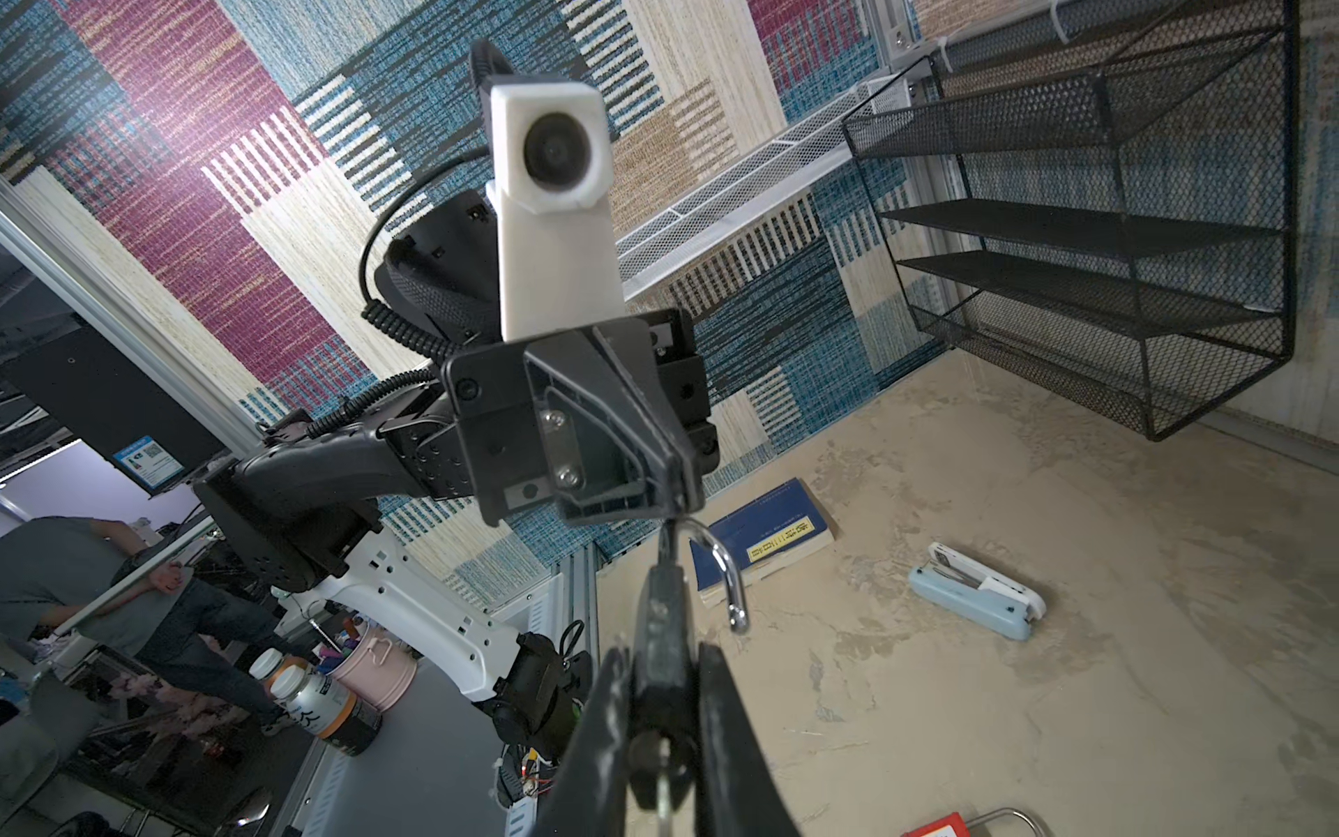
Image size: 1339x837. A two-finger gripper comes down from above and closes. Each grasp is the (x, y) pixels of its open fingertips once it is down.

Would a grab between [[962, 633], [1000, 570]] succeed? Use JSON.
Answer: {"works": true}

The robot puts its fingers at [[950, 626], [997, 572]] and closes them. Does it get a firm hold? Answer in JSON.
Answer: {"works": true}

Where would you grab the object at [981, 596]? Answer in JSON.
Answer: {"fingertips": [[929, 623], [990, 561]]}

